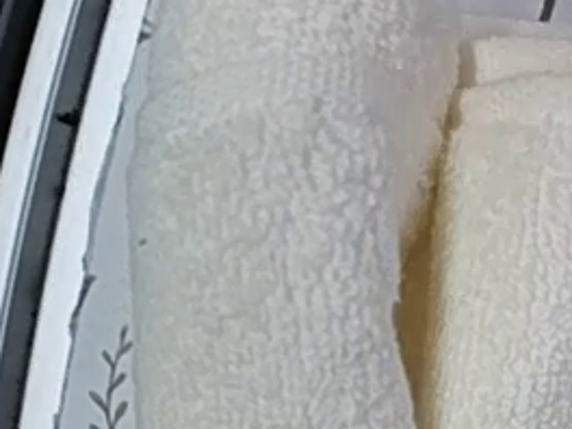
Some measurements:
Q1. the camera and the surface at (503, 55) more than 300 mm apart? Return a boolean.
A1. false

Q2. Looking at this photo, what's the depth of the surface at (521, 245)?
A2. 9.1 cm

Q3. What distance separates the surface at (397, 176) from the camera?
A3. 8.8 cm

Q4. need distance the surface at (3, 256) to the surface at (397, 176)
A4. 10.1 cm

